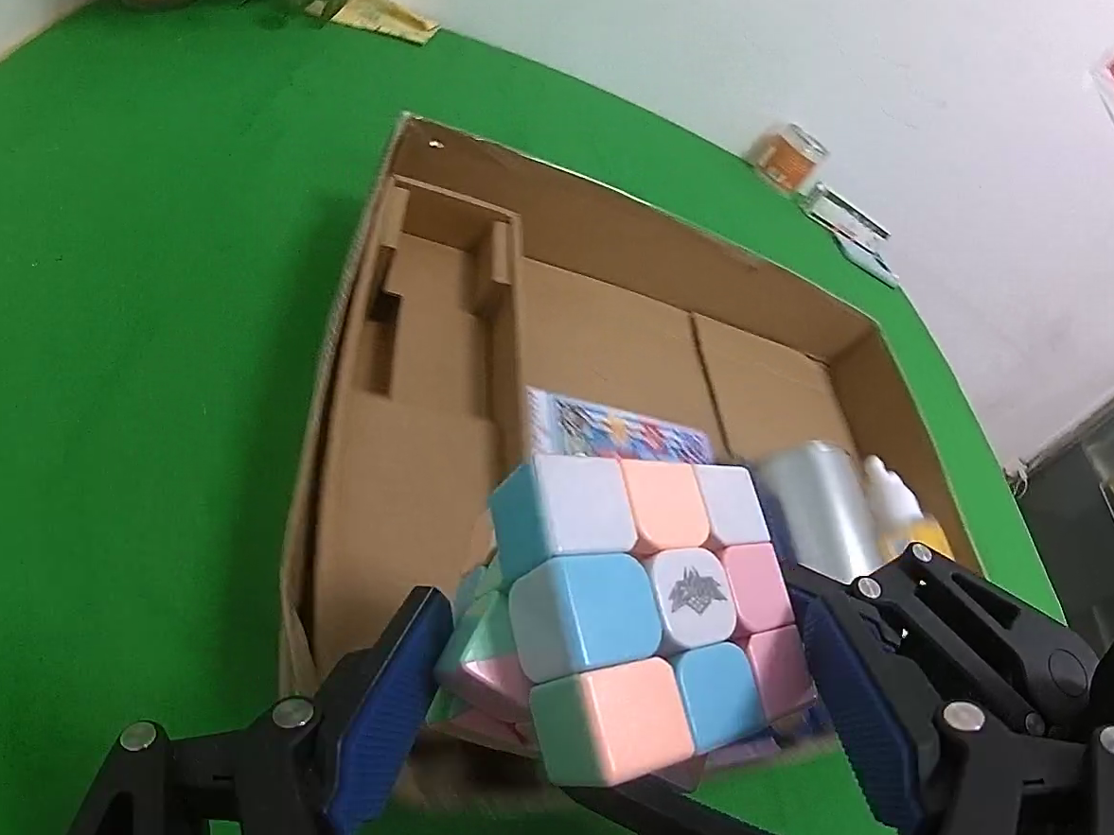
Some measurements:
Is it correct to say that the pastel puzzle cube at (643, 617) sits farther from the camera than the colourful booklet?
No
Where, left or right, would the open cardboard box at (321, 446) be in a left-right mirrored copy of the picture?
Right
For a grab at the centre of this view, which way should the robot correct to get the open cardboard box at (321, 446), right or left?
Left
